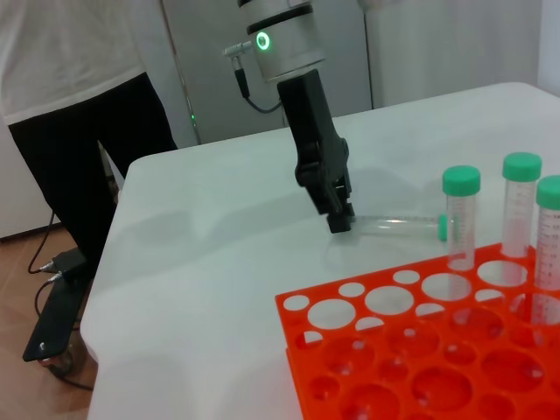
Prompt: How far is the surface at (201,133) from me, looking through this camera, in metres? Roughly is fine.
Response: 2.11 metres

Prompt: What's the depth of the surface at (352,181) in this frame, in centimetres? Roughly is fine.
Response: 63 centimetres

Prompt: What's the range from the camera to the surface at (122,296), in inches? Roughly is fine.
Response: 19 inches

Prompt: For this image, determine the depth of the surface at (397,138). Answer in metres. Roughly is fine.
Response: 0.72 metres

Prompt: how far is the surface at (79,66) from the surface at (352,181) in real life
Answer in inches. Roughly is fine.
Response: 34 inches

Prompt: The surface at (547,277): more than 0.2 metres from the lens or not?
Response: yes

